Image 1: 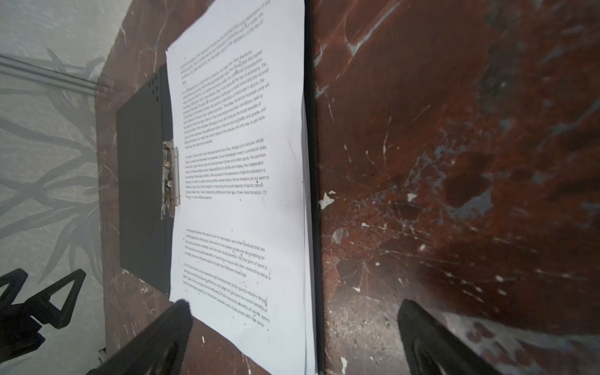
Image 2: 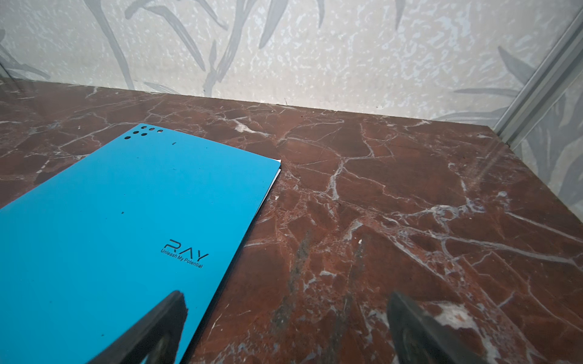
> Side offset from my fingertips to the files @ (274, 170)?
0.9 cm left
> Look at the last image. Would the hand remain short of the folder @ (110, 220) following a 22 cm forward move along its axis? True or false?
false
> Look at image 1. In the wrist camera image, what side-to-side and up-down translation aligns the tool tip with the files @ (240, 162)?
4.5 cm left, 2.1 cm up
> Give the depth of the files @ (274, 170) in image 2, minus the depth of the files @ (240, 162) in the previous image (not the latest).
8.2 cm
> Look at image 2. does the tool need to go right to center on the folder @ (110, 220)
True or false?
false
